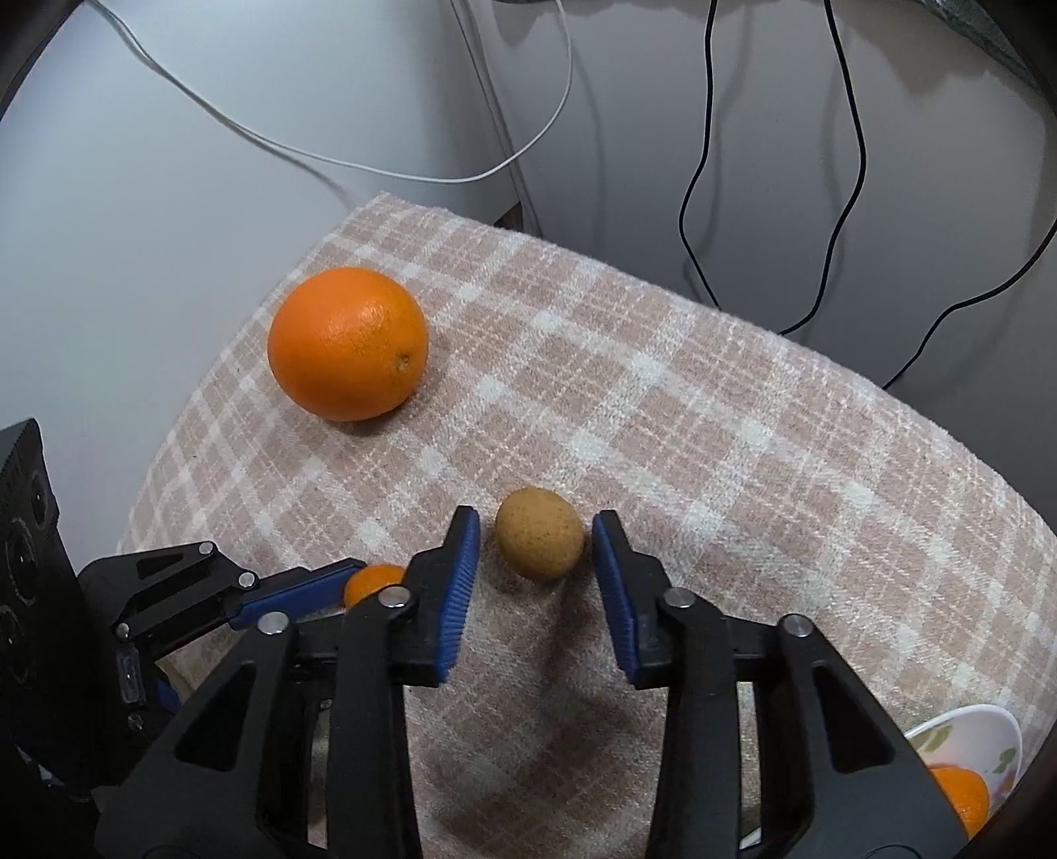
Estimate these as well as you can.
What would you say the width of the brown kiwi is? 1.1 inches.
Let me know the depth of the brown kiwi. 4.3 inches.
